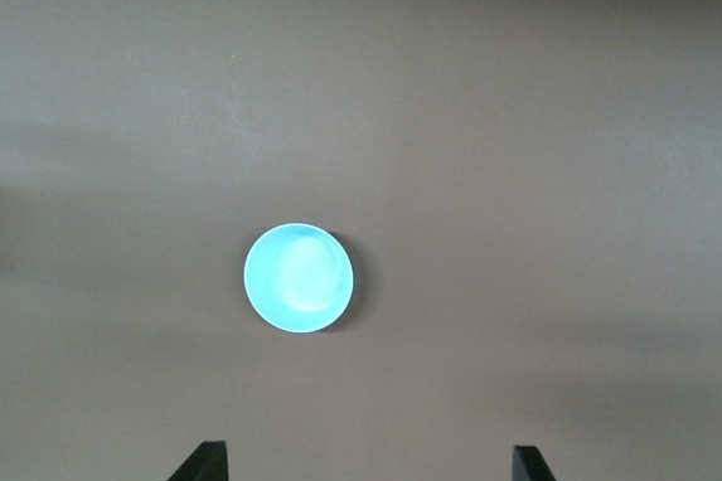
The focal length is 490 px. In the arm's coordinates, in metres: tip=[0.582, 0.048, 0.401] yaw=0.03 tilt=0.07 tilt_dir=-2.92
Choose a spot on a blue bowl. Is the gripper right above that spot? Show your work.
Blue bowl: at (299, 277)
Where the gripper would land: (418, 285)
Gap right in the image ≈ -0.137 m
Gap up in the image ≈ 0.010 m
Image right, in the arm's axes = (cos(yaw), sin(yaw)) = (cos(0.03), sin(0.03)) = (1.000, 0.030)
Image up, in the arm's axes = (-sin(yaw), cos(yaw)) = (-0.030, 1.000)
Move = gap right × image right + gap up × image up = -0.137 × (1.000, 0.030) + 0.010 × (-0.030, 1.000) = (-0.137, 0.006) m
New position = tip + move = (0.582, 0.048) + (-0.137, 0.006) = (0.445, 0.054) m
Distance to move = √((-0.137)² + 0.006²) = 0.137 m
Lined up (within 0.02 m)? 0.137 ≥ 0.02, so no
